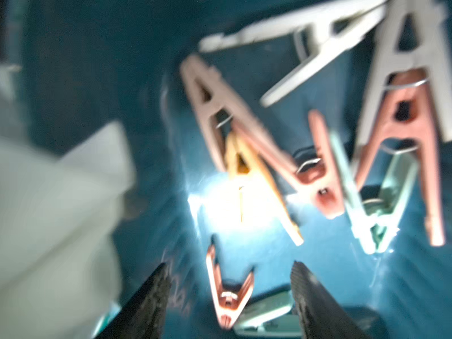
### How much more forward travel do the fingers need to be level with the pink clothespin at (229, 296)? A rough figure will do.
3 cm

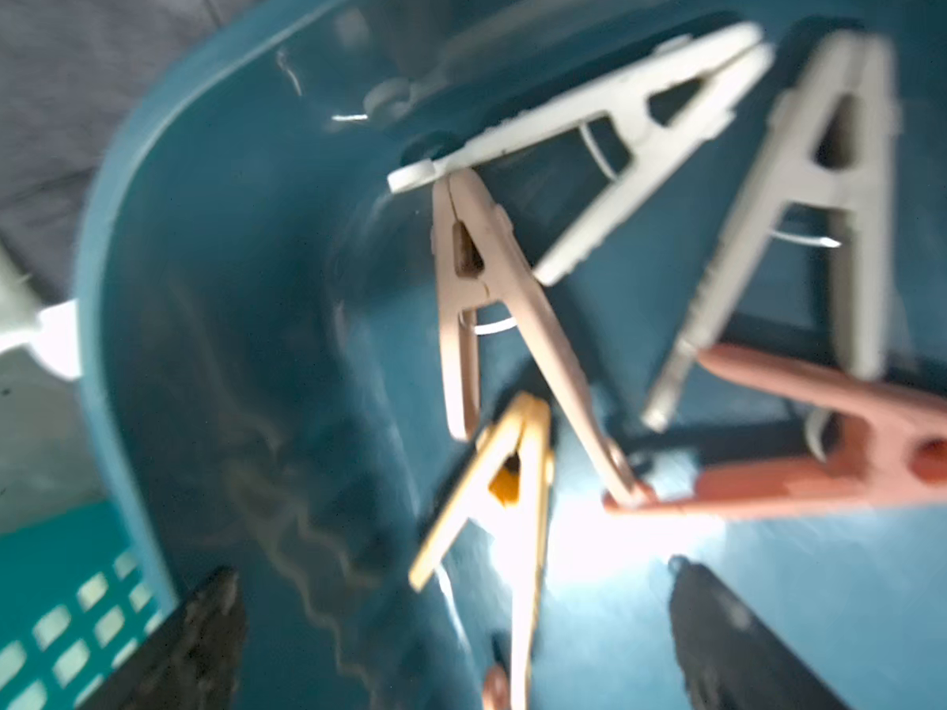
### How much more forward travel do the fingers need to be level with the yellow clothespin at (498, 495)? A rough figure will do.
3 cm

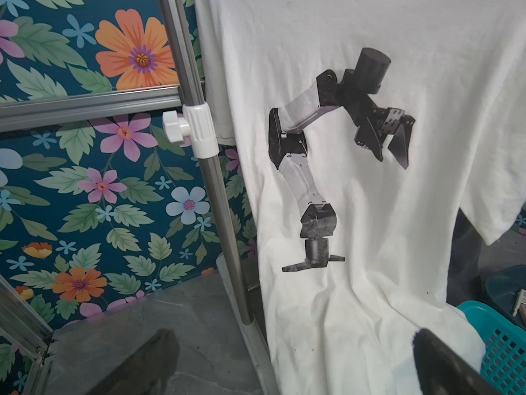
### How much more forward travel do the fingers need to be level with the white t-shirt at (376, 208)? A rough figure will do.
30 cm

